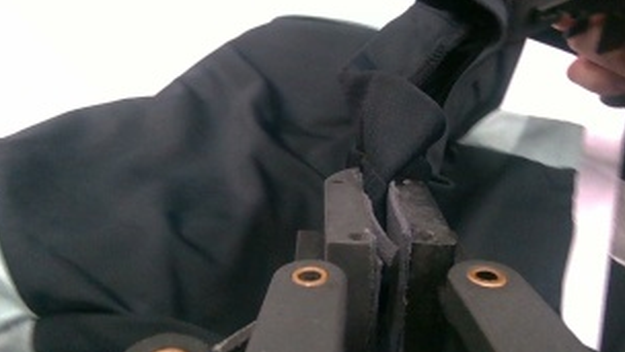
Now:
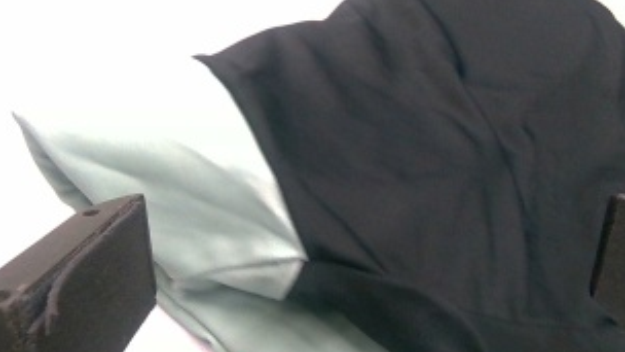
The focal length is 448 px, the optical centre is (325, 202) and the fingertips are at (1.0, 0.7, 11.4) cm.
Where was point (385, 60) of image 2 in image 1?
[200, 121]
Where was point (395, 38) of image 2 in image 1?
[216, 100]
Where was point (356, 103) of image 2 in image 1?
[149, 163]
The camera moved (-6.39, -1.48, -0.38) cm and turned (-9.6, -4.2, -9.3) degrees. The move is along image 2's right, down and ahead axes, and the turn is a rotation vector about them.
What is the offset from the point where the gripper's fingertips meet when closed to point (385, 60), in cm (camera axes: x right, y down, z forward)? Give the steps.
Match in image 1: (200, 121)
Lens distortion: small
Corrected for the turn = (200, 121) rotated by (9.6, 4.2, 9.3) degrees = (251, 25)
Shift in x = 251 - 385 = -134 px
Pixels from centre = 251 - 325 = -74 px
Depth = (focal length × move right - pixels from centre × move ahead) / shift = (448 × (-6.39) - (-74) × (-0.38)) / (-134) = (-2862.72 - 28.12) / (-134) = -2890.84 / (-134) = 21.6 cm
Right of the camera = (x - centre x) × depth / focal length = (385 - 325) × 21.6 / 448 = 2.9 cm
Down from the camera = (y - centre y) × depth / focal length = (60 - 202) × 21.6 / 448 = -6.8 cm
Offset = (right, down, depth) - fingertips = (2.9, -6.8, 21.6) - (1.0, 0.7, 11.4) = (1.9, -7.5, 10.2) cm
Would closing now pinch that exact spot? no
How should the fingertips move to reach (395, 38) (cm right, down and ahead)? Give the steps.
Match in image 1: (216, 100)
Lens distortion: small
Corrected for the turn = (216, 100) rotated by (9.6, 4.2, 9.3) degrees = (270, 5)
Shift in x = 270 - 395 = -125 px
Pixels from centre = 270 - 325 = -55 px
Depth = (focal length × move right - pixels from centre × move ahead) / shift = (448 × (-6.39) - (-55) × (-0.38)) / (-125) = (-2862.72 - 20.9) / (-125) = -2883.62 / (-125) = 23.1 cm
Right of the camera = (x - centre x) × depth / focal length = (395 - 325) × 23.1 / 448 = 3.6 cm
Down from the camera = (y - centre y) × depth / focal length = (38 - 202) × 23.1 / 448 = -8.5 cm
Offset = (right, down, depth) - fingertips = (3.6, -8.5, 23.1) - (1.0, 0.7, 11.4) = (2.6, -9.2, 11.7) cm
Would closing now pinch that exact spot? no
